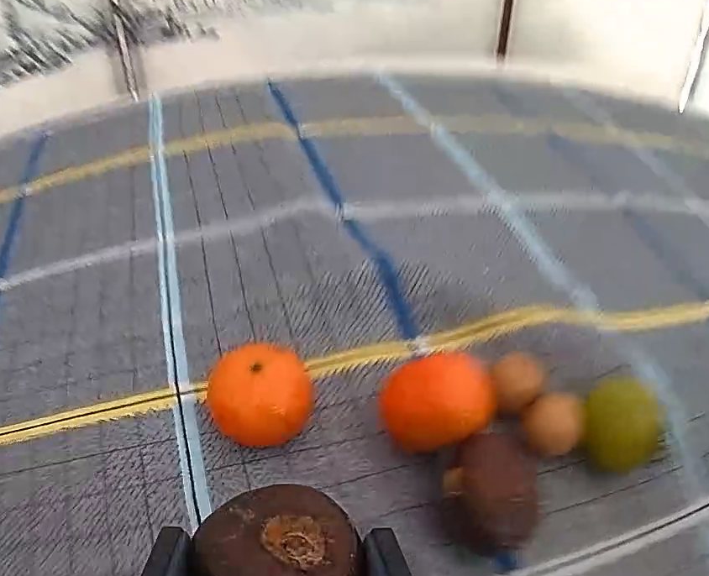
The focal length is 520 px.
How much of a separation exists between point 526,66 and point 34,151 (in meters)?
0.53

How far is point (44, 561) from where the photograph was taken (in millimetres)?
144

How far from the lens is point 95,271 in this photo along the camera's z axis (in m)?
0.26

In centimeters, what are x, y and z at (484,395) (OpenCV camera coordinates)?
(4.6, 3.6, 17.4)

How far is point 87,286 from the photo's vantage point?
0.25m

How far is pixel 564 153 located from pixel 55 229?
37.7cm

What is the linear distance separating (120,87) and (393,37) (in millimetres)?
341

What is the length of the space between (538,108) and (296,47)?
0.30 meters

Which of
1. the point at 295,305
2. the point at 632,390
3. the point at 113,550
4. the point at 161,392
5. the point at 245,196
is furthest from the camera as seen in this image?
the point at 245,196

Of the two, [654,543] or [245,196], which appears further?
[245,196]

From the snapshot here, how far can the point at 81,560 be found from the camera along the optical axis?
146 mm

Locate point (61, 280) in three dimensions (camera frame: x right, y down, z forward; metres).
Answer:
(-0.157, -0.011, 0.252)

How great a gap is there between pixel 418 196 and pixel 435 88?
0.20m

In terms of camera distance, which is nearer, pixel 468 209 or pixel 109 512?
pixel 109 512

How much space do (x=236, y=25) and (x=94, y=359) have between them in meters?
0.49

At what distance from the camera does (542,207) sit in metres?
0.33

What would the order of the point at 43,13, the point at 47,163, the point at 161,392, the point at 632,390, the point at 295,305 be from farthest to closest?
the point at 43,13 > the point at 47,163 > the point at 295,305 > the point at 161,392 > the point at 632,390

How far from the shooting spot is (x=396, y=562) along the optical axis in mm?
90

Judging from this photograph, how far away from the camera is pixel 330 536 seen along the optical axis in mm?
98

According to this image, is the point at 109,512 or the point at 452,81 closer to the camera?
the point at 109,512

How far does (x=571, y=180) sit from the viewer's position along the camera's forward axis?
1.178 feet

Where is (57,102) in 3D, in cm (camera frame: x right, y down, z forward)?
(-33.1, -24.0, 51.4)

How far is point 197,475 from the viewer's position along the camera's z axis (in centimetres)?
17.6
